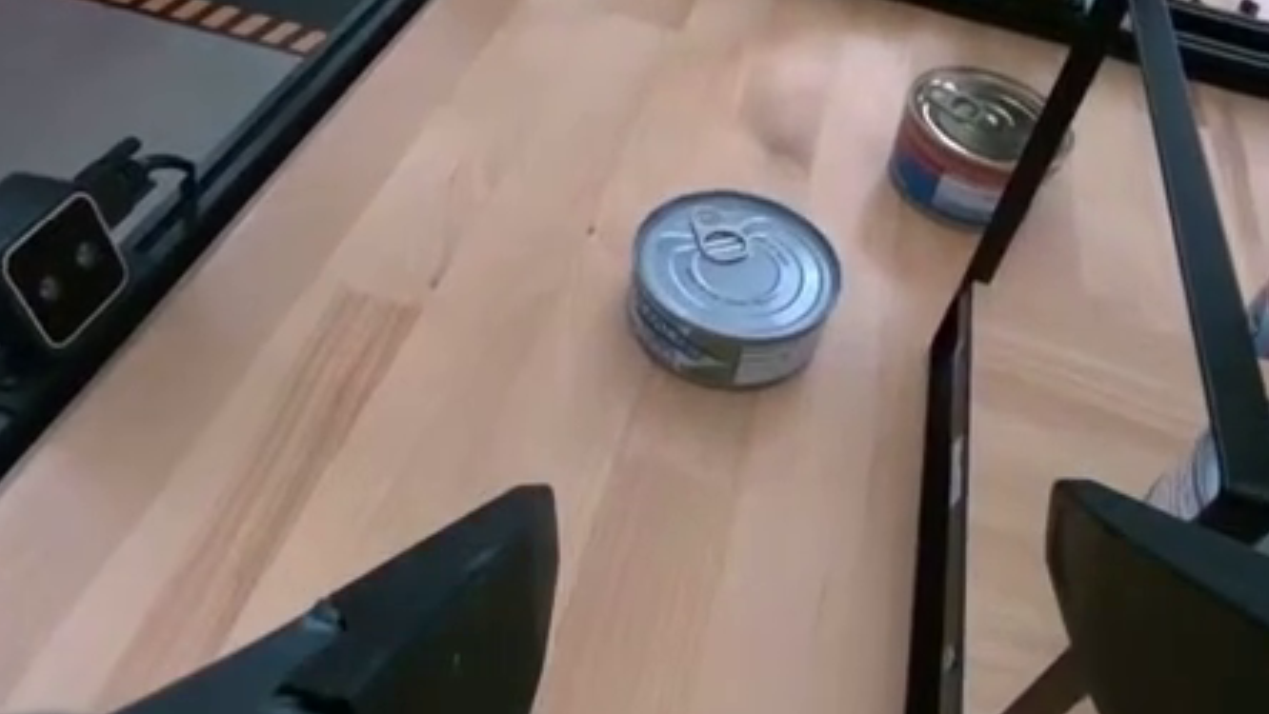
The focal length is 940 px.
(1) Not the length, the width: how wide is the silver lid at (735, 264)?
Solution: 8.3 centimetres.
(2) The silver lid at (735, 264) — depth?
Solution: 37.7 centimetres.
